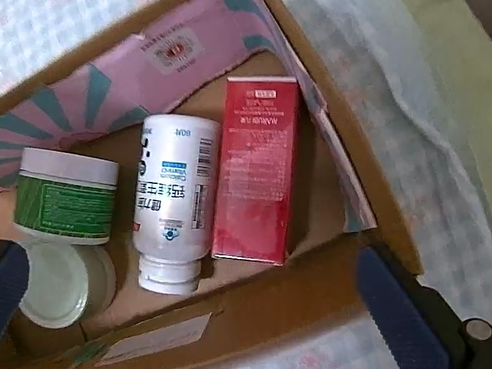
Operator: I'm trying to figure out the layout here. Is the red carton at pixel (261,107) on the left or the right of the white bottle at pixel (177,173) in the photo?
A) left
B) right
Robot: B) right
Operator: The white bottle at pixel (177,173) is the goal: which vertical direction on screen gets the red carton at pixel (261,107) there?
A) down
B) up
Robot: A) down
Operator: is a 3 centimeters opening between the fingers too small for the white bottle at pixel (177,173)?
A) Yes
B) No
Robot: A) Yes
